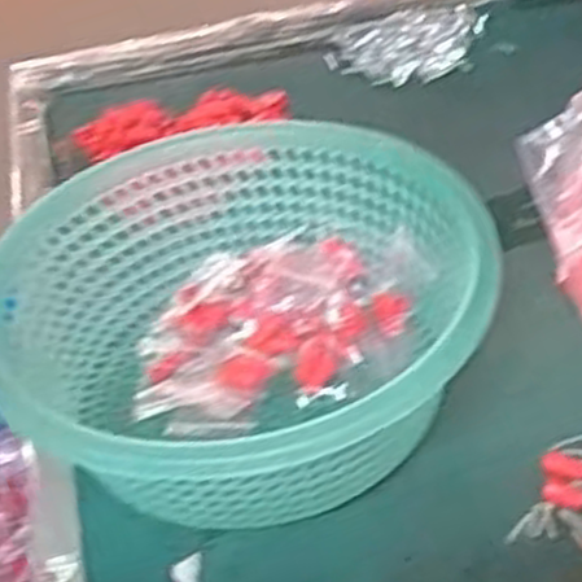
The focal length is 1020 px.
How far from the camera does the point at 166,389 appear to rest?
0.60 m

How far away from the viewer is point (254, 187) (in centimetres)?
67.5

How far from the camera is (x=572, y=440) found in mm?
549

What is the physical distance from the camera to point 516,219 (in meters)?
0.72

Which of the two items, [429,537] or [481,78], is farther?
[481,78]

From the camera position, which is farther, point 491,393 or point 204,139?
point 204,139

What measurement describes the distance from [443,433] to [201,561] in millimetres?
145

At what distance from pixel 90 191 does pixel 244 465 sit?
211mm

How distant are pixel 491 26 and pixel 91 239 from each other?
0.50m

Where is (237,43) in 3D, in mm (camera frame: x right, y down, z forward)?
(-50, -239, 989)

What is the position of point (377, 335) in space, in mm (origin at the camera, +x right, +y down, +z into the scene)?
(55, 27, 632)

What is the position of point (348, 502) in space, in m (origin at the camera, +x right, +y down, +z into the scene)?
(0.031, 0.113, 0.546)

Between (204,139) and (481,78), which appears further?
(481,78)

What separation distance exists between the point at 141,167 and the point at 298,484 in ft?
0.78

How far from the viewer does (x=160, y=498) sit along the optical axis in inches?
21.43

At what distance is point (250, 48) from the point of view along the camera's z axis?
0.98 m

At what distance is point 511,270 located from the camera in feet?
2.17

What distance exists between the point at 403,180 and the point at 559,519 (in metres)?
0.23

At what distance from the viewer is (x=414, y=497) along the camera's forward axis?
541mm

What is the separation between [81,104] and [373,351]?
45.4cm

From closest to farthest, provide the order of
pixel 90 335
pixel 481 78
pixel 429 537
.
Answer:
1. pixel 429 537
2. pixel 90 335
3. pixel 481 78

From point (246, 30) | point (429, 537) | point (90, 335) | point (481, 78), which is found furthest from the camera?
point (246, 30)

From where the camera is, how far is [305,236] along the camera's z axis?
26.77 inches
